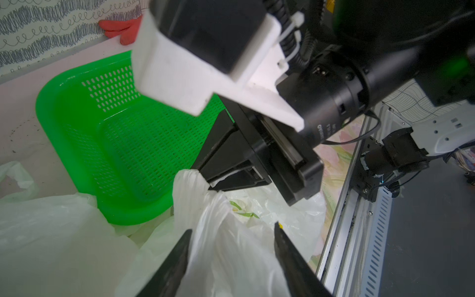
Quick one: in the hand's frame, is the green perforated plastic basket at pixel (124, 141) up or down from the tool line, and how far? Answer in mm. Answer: Down 60mm.
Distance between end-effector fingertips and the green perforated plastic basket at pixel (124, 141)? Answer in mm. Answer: ~332mm.
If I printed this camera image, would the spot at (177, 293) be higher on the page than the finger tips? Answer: No.
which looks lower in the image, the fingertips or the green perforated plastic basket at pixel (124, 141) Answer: The fingertips.
